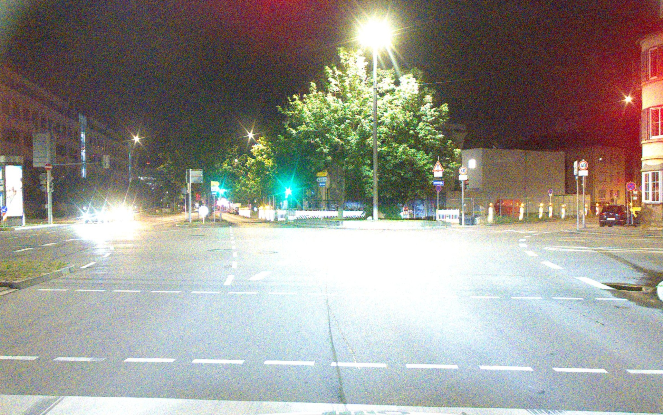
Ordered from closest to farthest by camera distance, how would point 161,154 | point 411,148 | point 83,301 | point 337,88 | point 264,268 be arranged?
point 83,301 < point 264,268 < point 337,88 < point 411,148 < point 161,154

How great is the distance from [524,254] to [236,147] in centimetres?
4830

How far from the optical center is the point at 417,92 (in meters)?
42.0

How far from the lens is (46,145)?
4631cm

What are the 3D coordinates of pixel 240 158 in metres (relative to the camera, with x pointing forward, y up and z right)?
(59.12, 4.61, -10.28)

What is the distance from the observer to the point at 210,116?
59.1 metres

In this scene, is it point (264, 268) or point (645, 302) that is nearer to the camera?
point (645, 302)

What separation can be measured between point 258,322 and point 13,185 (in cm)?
3909

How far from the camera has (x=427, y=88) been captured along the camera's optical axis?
47.0m

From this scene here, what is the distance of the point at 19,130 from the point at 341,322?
3273 inches

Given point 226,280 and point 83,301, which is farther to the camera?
point 226,280

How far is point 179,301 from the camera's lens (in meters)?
8.87

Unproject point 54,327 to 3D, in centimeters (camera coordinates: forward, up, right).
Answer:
(698, -147, -354)

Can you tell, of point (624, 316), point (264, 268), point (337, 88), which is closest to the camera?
point (624, 316)

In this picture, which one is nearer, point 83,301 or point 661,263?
point 83,301

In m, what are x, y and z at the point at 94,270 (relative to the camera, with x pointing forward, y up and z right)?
(13.21, -1.51, -5.74)

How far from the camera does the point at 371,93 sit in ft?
141

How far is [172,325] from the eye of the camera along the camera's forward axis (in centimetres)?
711

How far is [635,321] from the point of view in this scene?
7.52 meters

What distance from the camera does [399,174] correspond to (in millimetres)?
45151

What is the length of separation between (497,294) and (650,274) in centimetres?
469

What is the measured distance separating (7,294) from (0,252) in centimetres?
1080

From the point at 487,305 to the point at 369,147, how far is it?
39.0m
